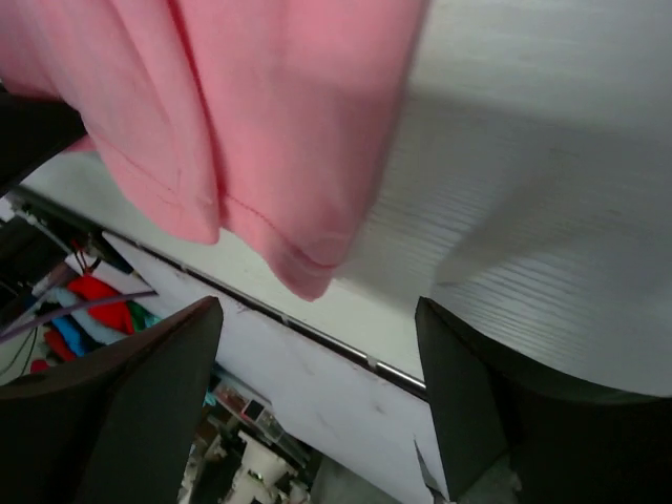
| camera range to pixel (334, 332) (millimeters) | 242 |
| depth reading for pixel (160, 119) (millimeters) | 148 |
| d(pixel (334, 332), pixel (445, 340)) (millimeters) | 140 |
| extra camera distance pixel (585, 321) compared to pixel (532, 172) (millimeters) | 28 |
